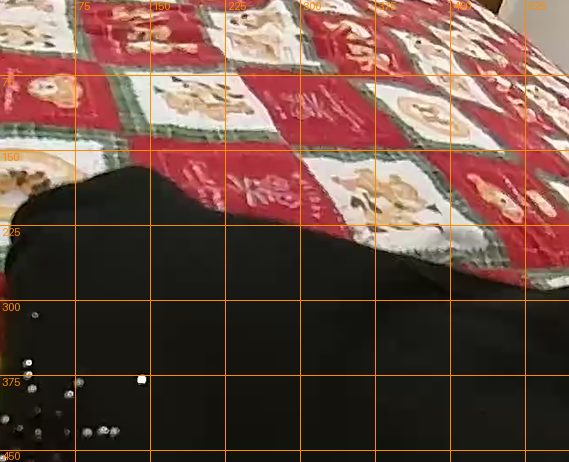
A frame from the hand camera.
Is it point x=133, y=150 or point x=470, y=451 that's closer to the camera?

point x=470, y=451

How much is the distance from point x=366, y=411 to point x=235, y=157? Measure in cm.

14.9 centimeters

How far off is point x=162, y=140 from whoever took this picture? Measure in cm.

23.9 centimeters

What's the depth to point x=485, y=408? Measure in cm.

13.8 centimeters

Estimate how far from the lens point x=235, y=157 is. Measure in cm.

24.7 centimeters

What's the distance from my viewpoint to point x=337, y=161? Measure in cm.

27.5 centimeters

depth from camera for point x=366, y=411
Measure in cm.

12.6 centimeters

